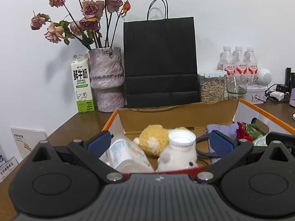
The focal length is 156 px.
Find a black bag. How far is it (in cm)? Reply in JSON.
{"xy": [160, 62], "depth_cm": 53.0}
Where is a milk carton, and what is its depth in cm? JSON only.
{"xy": [81, 83], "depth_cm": 55.7}
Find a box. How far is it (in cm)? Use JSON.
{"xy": [178, 116], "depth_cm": 38.8}
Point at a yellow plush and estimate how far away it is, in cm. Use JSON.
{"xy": [154, 138], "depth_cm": 26.4}
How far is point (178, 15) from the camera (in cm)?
59.3
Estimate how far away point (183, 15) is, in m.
0.593
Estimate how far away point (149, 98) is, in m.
0.552
